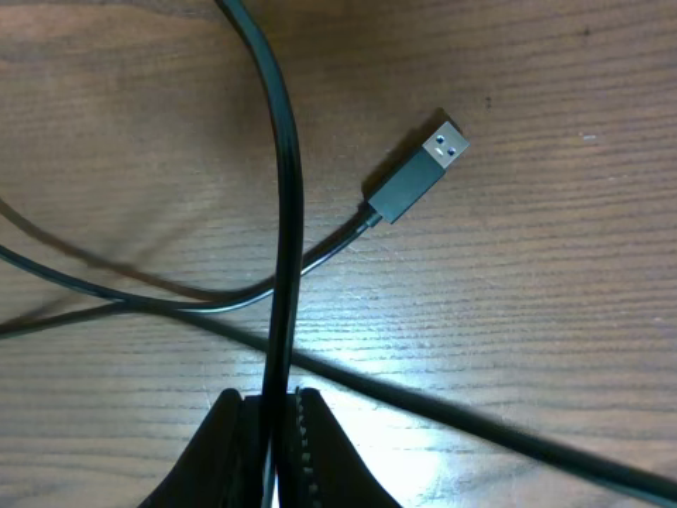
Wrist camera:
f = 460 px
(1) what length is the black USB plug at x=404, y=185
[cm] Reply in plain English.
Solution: About 4.1 cm.
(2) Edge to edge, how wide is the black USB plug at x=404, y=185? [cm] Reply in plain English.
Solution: Around 1.3 cm across.
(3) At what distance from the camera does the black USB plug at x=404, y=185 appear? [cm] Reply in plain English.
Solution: Looks like 16.7 cm.
